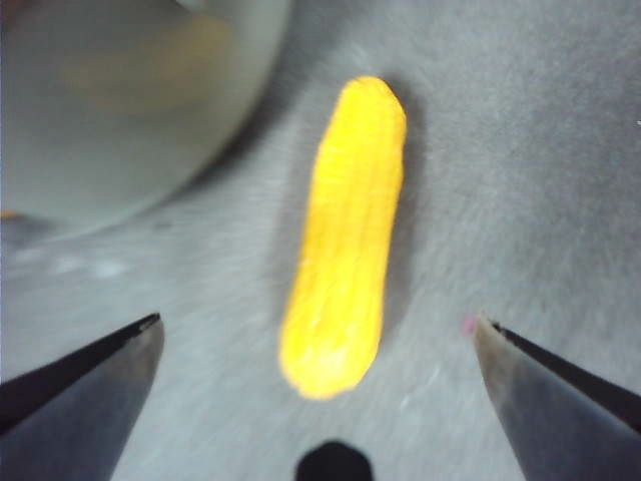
| delta to the yellow-orange corn at (331,335) (gripper frame) | Right 0 centimeters, down 3 centimeters, forward 4 centimeters. |
